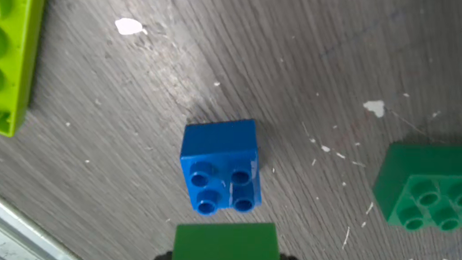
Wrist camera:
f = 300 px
The small green brick at pixel (x=443, y=187): which way does the blue brick at pixel (x=219, y=157) have to move to get there, right or left? -> right
Does the blue brick at pixel (x=219, y=157) measure under 71 millimetres across? -> yep
